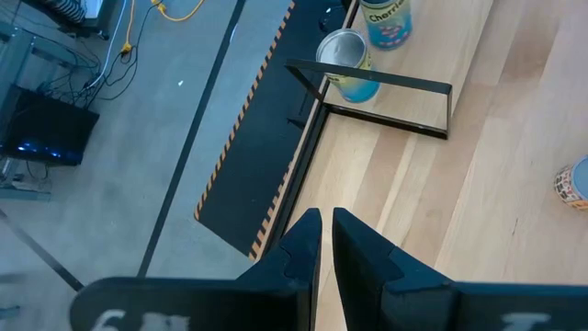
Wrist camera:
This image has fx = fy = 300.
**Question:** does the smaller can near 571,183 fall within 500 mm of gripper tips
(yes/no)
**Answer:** yes

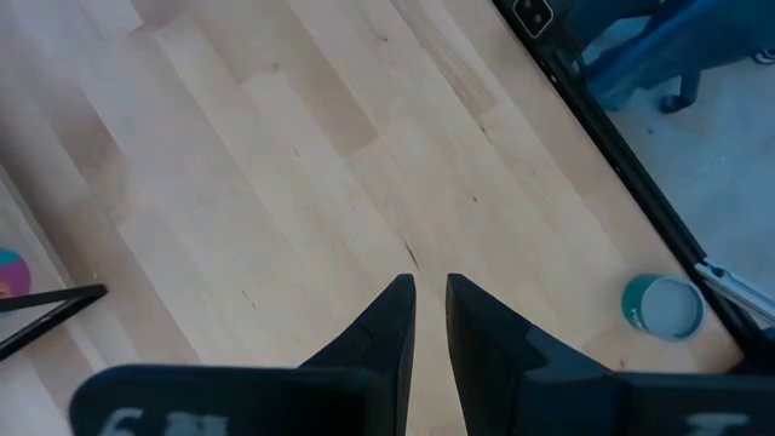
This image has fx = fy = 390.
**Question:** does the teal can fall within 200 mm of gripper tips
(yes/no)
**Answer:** no

